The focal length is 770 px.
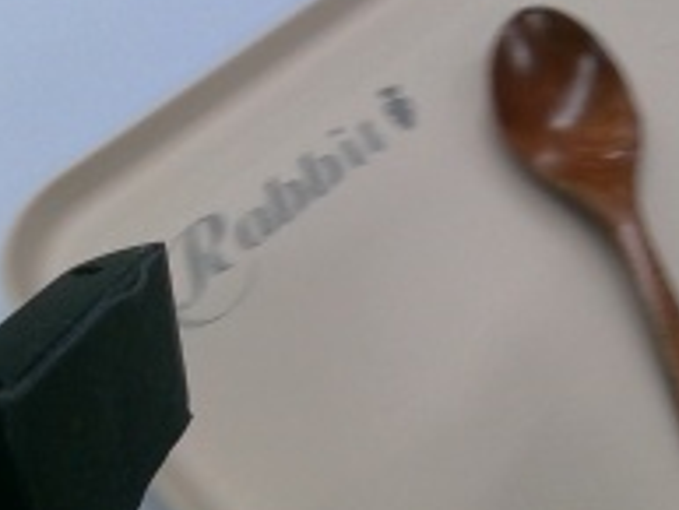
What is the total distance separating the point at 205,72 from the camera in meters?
0.272

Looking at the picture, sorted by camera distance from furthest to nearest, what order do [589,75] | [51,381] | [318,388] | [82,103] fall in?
[82,103] > [589,75] > [318,388] > [51,381]

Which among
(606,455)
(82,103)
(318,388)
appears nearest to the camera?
(606,455)

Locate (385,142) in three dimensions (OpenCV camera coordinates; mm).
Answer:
(15, -34, 237)

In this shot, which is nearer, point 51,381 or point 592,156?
point 51,381

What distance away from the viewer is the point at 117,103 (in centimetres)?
27.0

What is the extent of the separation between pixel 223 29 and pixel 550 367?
172 mm

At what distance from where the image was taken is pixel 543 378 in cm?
18.5

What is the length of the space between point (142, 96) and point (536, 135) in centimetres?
13.5

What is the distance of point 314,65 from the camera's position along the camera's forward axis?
260 mm

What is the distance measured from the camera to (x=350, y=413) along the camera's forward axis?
0.618 feet

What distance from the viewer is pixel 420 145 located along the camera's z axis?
234 mm

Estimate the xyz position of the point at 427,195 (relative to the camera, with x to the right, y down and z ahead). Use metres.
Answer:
(0.026, -0.017, 0.223)

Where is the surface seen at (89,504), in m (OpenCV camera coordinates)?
(-0.026, 0.027, 0.082)

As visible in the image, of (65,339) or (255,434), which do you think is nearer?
(65,339)

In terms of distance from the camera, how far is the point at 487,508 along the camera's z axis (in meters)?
0.169

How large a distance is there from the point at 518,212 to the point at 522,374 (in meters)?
0.051

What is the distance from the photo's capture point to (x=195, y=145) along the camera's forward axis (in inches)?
9.74

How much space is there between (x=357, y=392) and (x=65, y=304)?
0.111 meters

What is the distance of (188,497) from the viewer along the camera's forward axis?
0.593 feet

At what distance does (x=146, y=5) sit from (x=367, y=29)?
0.088 meters

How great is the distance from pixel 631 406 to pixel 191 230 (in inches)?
5.18
